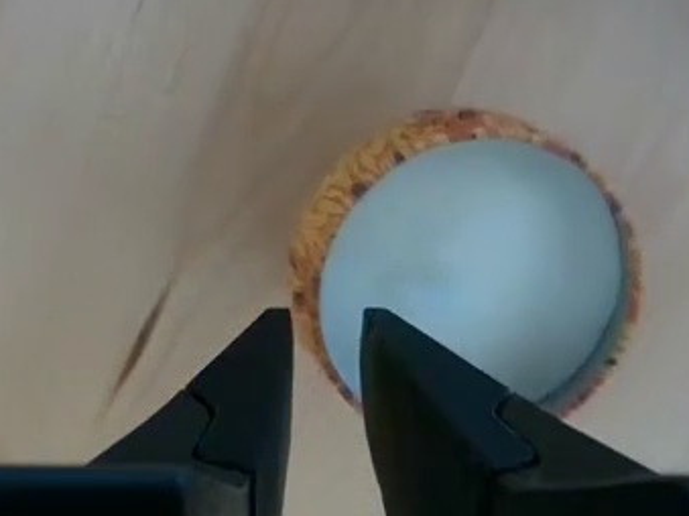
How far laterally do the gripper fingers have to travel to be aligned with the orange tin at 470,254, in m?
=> 0.026 m right
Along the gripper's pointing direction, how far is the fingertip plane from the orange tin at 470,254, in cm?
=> approximately 0.8 cm
